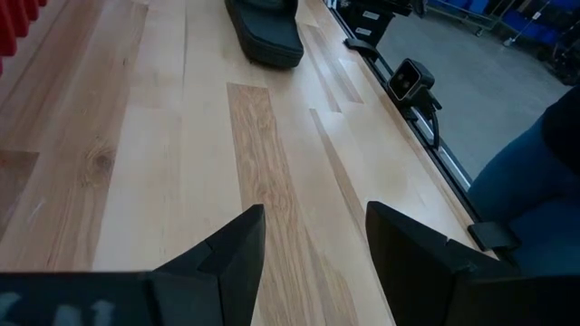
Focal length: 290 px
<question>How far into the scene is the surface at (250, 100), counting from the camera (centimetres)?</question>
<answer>31</answer>
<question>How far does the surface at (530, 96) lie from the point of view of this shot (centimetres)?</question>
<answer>323</answer>
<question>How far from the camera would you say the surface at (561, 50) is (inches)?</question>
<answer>151</answer>
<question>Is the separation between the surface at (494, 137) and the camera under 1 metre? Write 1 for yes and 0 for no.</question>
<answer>0</answer>
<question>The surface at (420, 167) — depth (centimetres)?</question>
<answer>33</answer>
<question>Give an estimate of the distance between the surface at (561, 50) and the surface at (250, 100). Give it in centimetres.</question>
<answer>526</answer>
